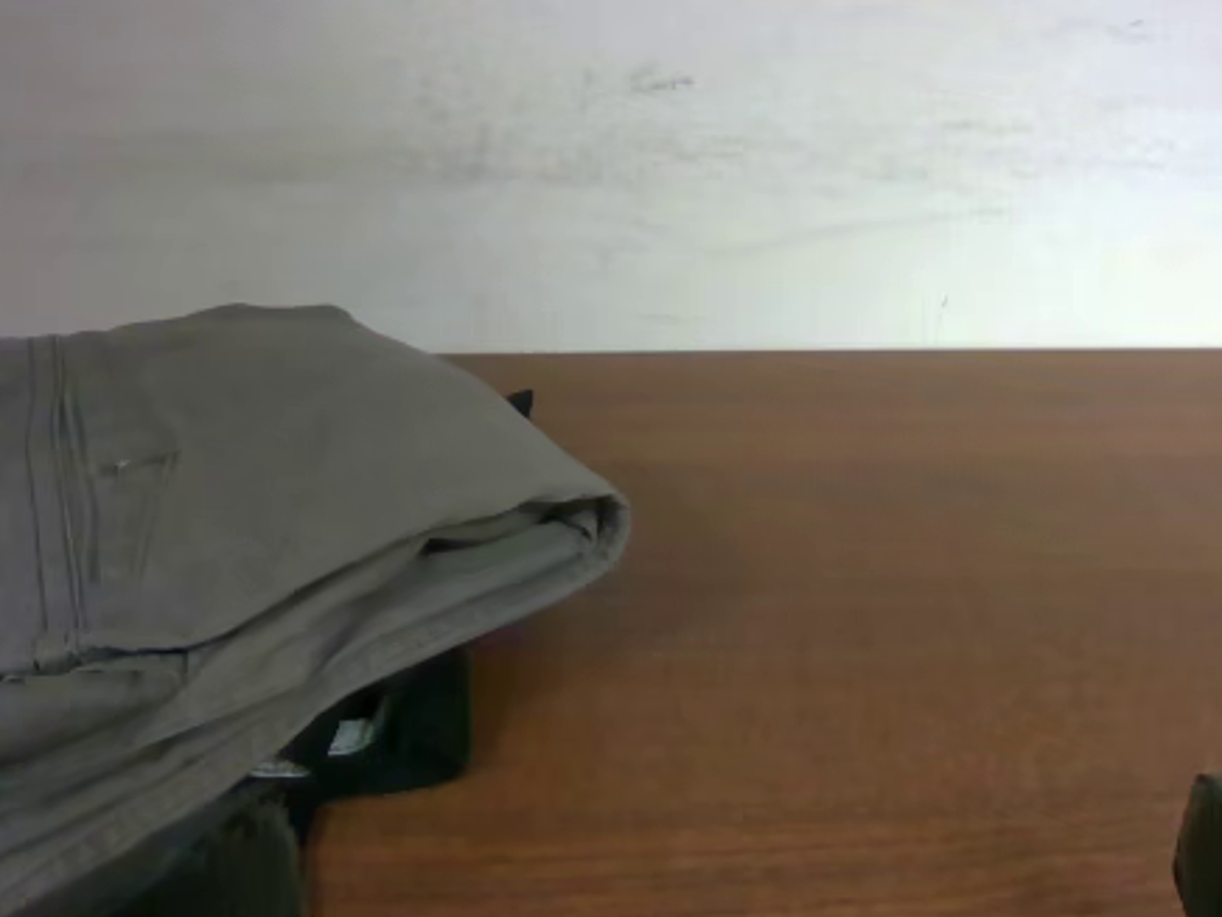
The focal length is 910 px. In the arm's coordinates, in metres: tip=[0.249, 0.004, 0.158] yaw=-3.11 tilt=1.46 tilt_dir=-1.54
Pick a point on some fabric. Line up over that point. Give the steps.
Fabric: at (197, 514)
Where the gripper would land: below the picture
Error right in the picture ≈ -0.185 m
Error up in the picture ≈ 0.194 m
Picture right, in the arm's axes = (cos(yaw), sin(yaw)) = (cos(-3.11), sin(-3.11)) = (-1.000, -0.032)
Picture up, in the arm's axes = (-sin(yaw), cos(yaw)) = (0.032, -1.000)
Move = error right * picture right + error up * picture up = -0.185 * (-1.000, -0.032) + 0.194 * (0.032, -1.000) = (0.191, -0.188) m
Goal = tip + move = (0.249, 0.004) + (0.191, -0.188) = (0.440, -0.184) m
Length of the move = sqrt(0.191^2 + (-0.188)^2) = 0.268 m
Lined up before moving (within 0.02 m)? 0.268 >= 0.02, so no
